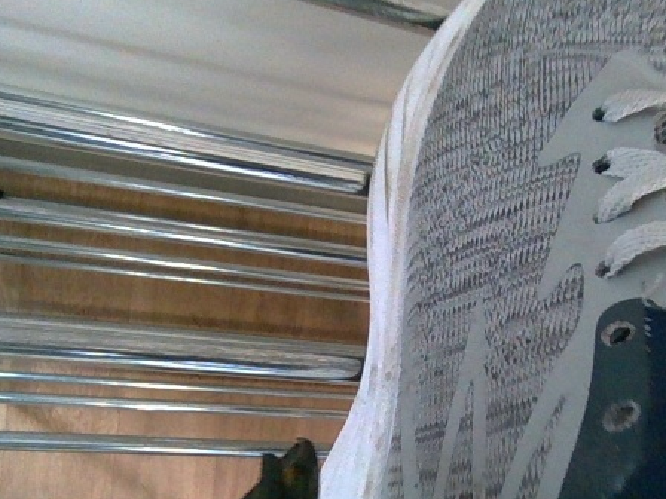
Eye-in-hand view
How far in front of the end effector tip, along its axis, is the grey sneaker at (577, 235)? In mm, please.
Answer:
14 millimetres
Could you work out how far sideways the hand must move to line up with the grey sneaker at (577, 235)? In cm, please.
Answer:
right 1.9 centimetres
